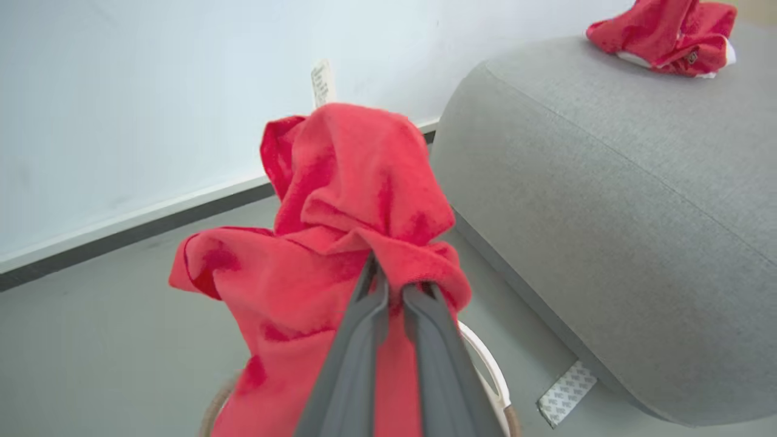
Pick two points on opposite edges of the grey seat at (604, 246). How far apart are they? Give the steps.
Actual size ≈ 47.2 cm
Endpoints: (604, 53), (604, 382)
Apparent size = 382 − 53 = 329 px
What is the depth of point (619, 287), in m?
0.34
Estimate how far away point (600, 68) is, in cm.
38.1
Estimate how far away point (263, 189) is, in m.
0.65
